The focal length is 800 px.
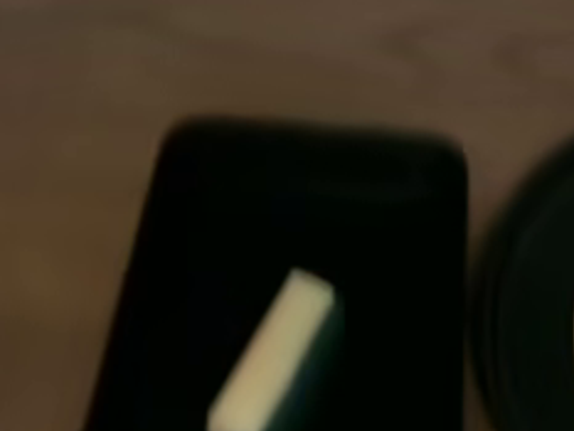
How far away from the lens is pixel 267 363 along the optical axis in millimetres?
412

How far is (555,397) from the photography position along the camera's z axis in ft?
1.44

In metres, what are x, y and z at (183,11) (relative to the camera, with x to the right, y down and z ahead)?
(-0.071, -0.151, 0.631)

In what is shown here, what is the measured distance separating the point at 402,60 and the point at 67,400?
31.9 centimetres

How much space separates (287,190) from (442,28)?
18.7cm

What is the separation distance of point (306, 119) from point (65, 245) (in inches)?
6.82

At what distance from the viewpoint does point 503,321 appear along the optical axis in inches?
18.29

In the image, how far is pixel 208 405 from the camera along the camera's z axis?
46.1 cm

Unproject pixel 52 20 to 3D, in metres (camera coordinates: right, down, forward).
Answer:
(-0.162, -0.140, 0.633)

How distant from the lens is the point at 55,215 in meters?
0.54

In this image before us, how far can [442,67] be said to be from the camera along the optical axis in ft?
1.92

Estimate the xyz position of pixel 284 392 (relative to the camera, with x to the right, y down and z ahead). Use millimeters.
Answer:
(1, 88, 404)

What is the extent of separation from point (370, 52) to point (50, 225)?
0.25 meters

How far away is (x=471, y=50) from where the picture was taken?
0.59 m

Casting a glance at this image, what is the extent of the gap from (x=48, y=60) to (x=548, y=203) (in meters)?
0.36

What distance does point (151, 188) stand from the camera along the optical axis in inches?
19.55

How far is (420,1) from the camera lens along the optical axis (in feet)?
2.04
